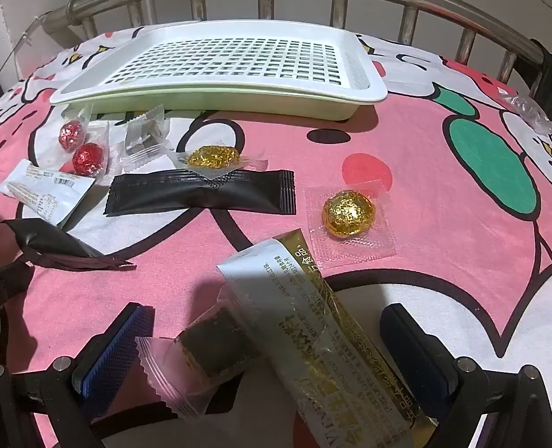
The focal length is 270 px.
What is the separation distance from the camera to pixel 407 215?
0.15m

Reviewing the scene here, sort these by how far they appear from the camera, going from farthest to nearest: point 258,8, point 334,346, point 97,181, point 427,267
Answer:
1. point 258,8
2. point 97,181
3. point 427,267
4. point 334,346

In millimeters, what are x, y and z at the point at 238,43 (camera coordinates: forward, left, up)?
(304, 47, 240)

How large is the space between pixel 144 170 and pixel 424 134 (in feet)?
0.74

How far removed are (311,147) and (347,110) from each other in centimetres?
4.6

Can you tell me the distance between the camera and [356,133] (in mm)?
197

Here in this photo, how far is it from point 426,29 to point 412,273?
1.768ft

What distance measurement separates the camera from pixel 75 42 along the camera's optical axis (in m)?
0.48

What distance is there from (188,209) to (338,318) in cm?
9.7

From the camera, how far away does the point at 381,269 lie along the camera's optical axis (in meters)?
0.13

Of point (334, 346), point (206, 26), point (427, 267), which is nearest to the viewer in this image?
point (334, 346)

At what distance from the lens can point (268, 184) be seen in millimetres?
146

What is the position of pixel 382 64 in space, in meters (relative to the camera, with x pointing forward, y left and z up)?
(0.306, -0.148, 0.217)

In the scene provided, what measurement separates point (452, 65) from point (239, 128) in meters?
0.46

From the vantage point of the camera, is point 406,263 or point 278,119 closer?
point 406,263

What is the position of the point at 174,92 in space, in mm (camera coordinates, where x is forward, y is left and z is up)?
(183, 77, 102)

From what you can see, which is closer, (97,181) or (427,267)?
(427,267)

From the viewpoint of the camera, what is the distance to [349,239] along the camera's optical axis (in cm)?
13.7

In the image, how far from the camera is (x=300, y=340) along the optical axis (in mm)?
94

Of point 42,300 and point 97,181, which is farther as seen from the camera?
point 97,181

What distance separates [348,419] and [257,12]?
589mm

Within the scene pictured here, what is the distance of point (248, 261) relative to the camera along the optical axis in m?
0.11

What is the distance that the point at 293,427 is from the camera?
84 millimetres
